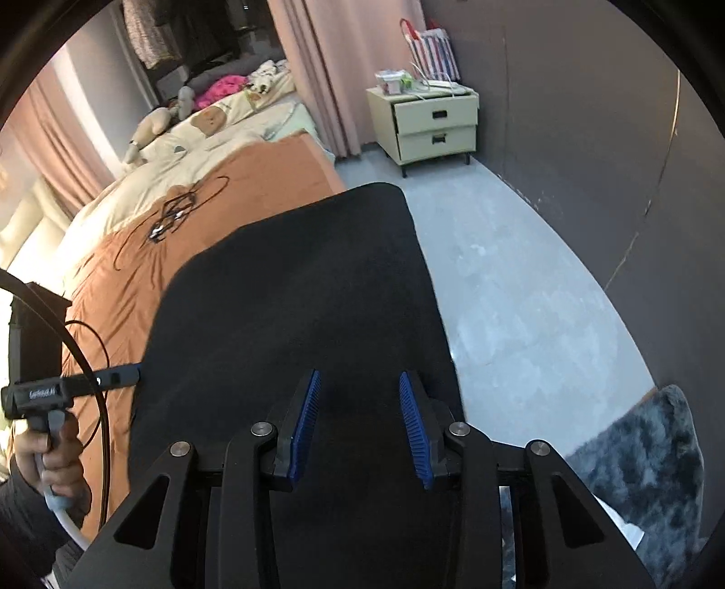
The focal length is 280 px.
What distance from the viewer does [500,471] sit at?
6.2cm

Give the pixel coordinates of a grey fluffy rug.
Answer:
(643,462)

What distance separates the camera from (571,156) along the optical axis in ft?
2.663

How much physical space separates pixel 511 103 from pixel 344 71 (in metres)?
0.829

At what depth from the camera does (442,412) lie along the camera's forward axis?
0.090 m

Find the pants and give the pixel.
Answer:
(290, 290)

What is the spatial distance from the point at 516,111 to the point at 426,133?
0.480 metres

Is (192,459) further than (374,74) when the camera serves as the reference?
No

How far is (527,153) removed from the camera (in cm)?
104.7

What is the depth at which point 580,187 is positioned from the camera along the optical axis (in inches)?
33.20

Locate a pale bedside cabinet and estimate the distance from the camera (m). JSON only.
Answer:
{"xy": [430, 127], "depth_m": 1.212}

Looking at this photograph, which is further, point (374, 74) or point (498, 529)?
point (374, 74)

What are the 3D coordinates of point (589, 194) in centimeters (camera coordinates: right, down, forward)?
(95.0, -44.3, 81.2)

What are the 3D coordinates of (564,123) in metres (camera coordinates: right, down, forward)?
(0.846, -0.728, 0.755)

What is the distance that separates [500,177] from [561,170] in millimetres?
435

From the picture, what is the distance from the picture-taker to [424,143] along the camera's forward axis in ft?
4.080

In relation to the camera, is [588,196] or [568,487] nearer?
[568,487]

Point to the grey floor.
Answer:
(520, 295)

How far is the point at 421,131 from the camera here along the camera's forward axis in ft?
3.989

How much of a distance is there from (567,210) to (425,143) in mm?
763

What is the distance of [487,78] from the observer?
3.243ft
